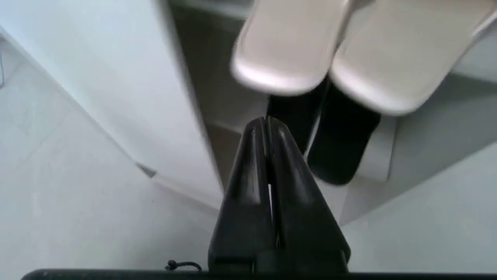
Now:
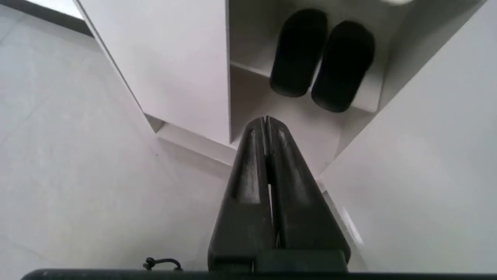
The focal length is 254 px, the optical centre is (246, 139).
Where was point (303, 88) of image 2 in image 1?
[301, 149]
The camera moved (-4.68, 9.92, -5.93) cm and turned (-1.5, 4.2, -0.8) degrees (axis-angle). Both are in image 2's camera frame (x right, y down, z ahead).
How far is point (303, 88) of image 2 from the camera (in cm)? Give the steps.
Match in image 1: (301, 149)
Lens distortion: small
Corrected for the turn = (301, 149) rotated by (1.5, -4.2, 0.8) degrees = (282, 143)
Disparity in y = 143 − 88 = 55 px
Pixels from centre = 143 − 139 = 4 px
Depth = (focal length × move down − pixels from centre × move ahead) ÷ disparity = (254 × 9.92 − 4 × (-5.93)) ÷ 55 = (2519.68 − (-23.72)) ÷ 55 = 2543.4 ÷ 55 = 46.2 cm
